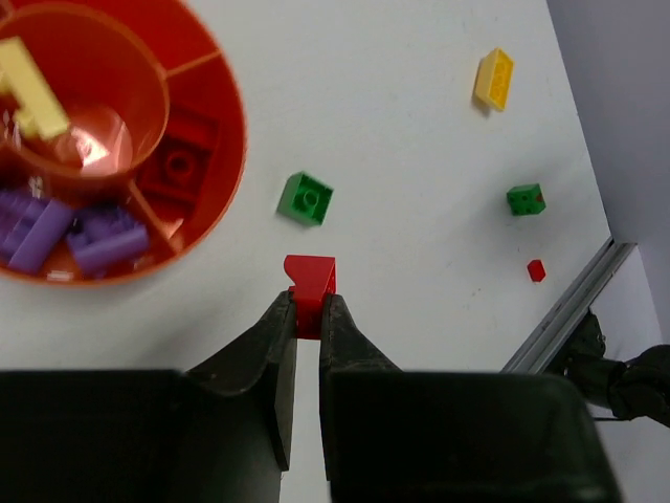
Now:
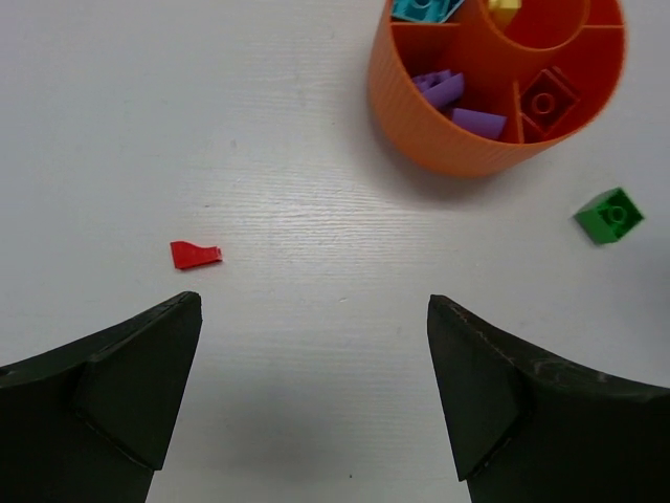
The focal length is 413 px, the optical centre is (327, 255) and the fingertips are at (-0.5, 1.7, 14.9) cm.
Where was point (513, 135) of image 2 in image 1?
[164, 244]
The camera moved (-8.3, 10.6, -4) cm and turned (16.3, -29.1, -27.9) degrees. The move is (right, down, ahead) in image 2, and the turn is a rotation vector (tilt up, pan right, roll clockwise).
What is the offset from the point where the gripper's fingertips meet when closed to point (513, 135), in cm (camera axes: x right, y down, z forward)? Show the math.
In image 1: (164, 244)
Lens distortion: small
With the camera's turn undone = (164, 244) rotated by (-16.3, 29.1, 27.9) degrees = (369, 336)
Shift in y = 336 - 135 = 201 px
Pixels from centre = 336 - 255 = 81 px
Depth = (focal length * move down - pixels from centre * move ahead) / shift = (413 * 10.6 - 81 * (-4)) / 201 = (4377.8 - (-324)) / 201 = 4701.8 / 201 = 23.4 cm
Right of the camera: about 10.7 cm
Down from the camera: about -6.9 cm
From the fingertips = (right, down, depth) - fingertips = (10.7, -6.9, 23.4) - (-0.5, 1.7, 14.9) = (11.2, -8.6, 8.5) cm
Would closing now pinch that exact spot? no
